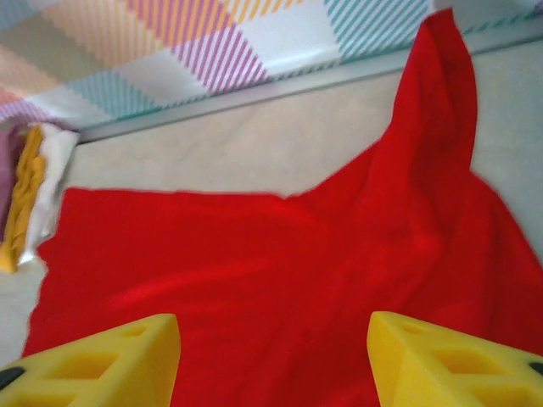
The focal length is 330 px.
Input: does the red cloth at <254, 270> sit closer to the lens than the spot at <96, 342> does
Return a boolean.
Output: false
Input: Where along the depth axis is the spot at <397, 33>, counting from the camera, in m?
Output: 0.334 m
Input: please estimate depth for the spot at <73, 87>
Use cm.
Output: 44.0 cm
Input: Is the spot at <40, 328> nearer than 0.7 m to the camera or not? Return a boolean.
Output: true
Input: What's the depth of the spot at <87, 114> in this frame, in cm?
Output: 49.8 cm
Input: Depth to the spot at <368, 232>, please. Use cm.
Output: 28.8 cm
